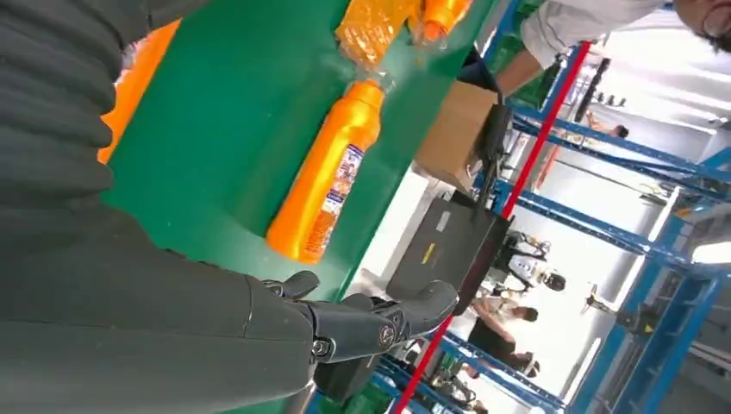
[request] What's the distance to the spot at x=358, y=111 from the camera position? (Unit: inches)
[reply] 19.6 inches
[request] Camera distance of the cardboard box at x=452, y=128? (Unit: inches)
[reply] 33.3 inches
[request] Which is nearer to us in this shot, the spot at x=348, y=134 or the spot at x=435, y=123?
[reply] the spot at x=348, y=134
[request] So how far away from us is the spot at x=129, y=133 in this picture? (Unit: inches)
[reply] 12.2 inches
[request] Need depth of the spot at x=457, y=140 from the camera. (Unit: inches)
[reply] 33.0 inches
[request] Looking at this photo, what's the depth of the spot at x=286, y=241? (Unit: inches)
[reply] 19.7 inches
[request] is the spot at x=331, y=153 closer than 8.1 inches to the camera
Answer yes or no.
[reply] no
